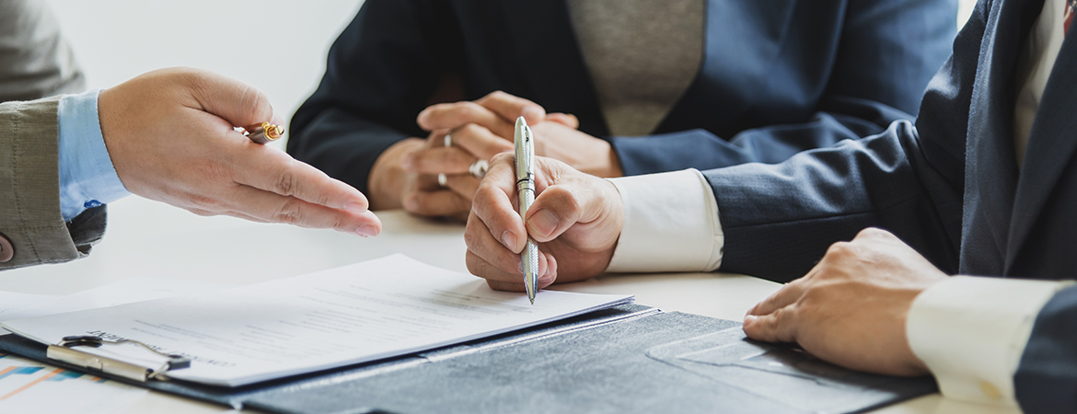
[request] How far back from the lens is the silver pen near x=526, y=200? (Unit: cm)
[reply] 73.9
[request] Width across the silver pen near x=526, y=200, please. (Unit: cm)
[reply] 1.0
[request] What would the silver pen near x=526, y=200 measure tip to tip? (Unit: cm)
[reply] 14.7
